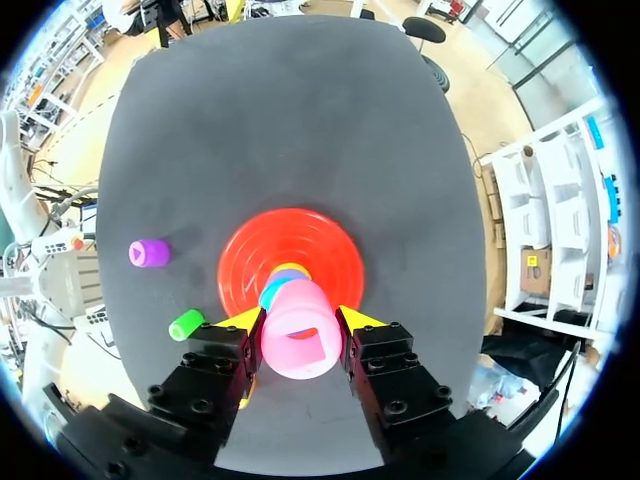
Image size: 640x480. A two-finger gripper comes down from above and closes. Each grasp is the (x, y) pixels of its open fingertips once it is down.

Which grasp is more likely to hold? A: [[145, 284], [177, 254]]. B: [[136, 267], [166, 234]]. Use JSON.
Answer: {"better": "B", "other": "slips"}

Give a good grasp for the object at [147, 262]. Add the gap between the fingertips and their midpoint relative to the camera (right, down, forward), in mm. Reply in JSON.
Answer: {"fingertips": [[151, 232], [153, 274]], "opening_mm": 55, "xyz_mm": [-201, 26, 218]}

